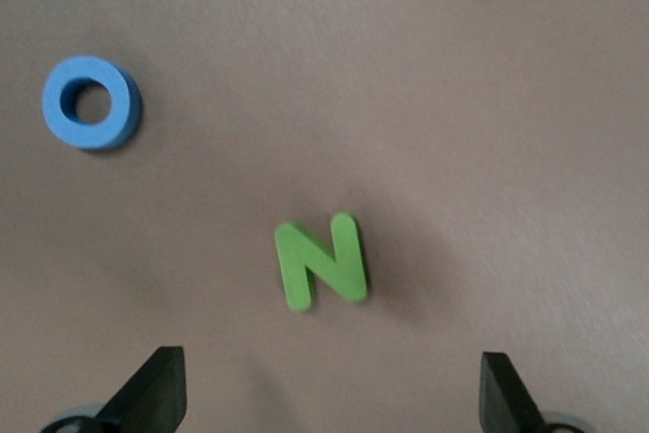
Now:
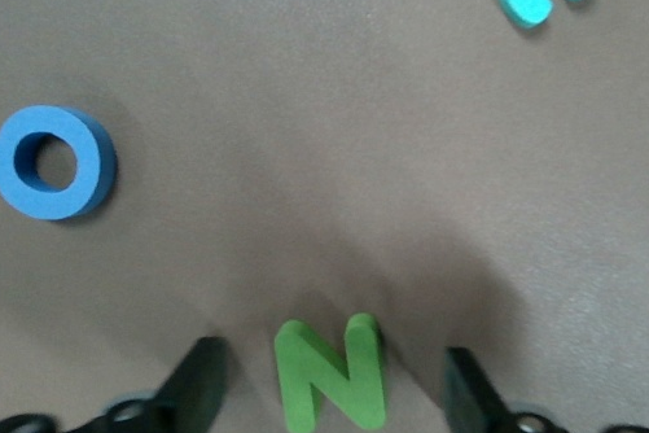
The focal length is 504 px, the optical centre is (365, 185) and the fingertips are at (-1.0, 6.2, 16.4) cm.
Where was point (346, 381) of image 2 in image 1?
[333, 262]
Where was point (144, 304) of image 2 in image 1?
[165, 216]
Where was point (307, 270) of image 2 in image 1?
[298, 179]
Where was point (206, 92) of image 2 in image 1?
[213, 44]
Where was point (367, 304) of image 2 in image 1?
[348, 203]
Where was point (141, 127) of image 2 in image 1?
[162, 75]
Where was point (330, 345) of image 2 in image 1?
[320, 235]
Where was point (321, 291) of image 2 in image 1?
[310, 196]
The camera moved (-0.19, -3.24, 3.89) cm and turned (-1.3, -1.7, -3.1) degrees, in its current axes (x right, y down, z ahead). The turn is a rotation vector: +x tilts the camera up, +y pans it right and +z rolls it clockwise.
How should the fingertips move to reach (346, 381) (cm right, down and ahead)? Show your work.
In image 1: (333, 262)
Lens distortion: small
Corrected for the turn = (333, 262) rotated by (1.3, 1.7, 3.1) degrees = (344, 249)
Disparity in y = 249 - 381 = -132 px
Pixels from centre = 249 - 185 = 64 px
Depth = (focal length * move down - pixels from centre * move ahead) / disparity = (504 * (-3.24) - 64 * 3.89) / (-132) = (-1632.96 - 248.96) / (-132) = -1881.92 / (-132) = 14.3 cm
Right of the camera = (x - centre x) * depth / focal length = (346 - 365) * 14.3 / 504 = -0.5 cm
Down from the camera = (y - centre y) * depth / focal length = (381 - 185) * 14.3 / 504 = 5.6 cm
Offset = (right, down, depth) - fingertips = (-0.5, 5.6, 14.3) - (-1.0, 6.2, 16.4) = (0.5, -0.6, -2.1) cm
Would closing now pinch that exact spot? yes
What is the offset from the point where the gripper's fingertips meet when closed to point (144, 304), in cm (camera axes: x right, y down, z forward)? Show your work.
In image 1: (165, 216)
Lens distortion: small
Corrected for the turn = (165, 216) rotated by (1.3, 1.7, 3.1) degrees = (181, 194)
Disparity in y = 194 - 304 = -110 px
Pixels from centre = 194 - 185 = 9 px
Depth = (focal length * move down - pixels from centre * move ahead) / disparity = (504 * (-3.24) - 9 * 3.89) / (-110) = (-1632.96 - 35.01) / (-110) = -1667.97 / (-110) = 15.2 cm
Right of the camera = (x - centre x) * depth / focal length = (144 - 365) * 15.2 / 504 = -6.7 cm
Down from the camera = (y - centre y) * depth / focal length = (304 - 185) * 15.2 / 504 = 3.6 cm
Offset = (right, down, depth) - fingertips = (-6.7, 3.6, 15.2) - (-1.0, 6.2, 16.4) = (-5.7, -2.6, -1.2) cm
Would closing now pinch that exact spot? no
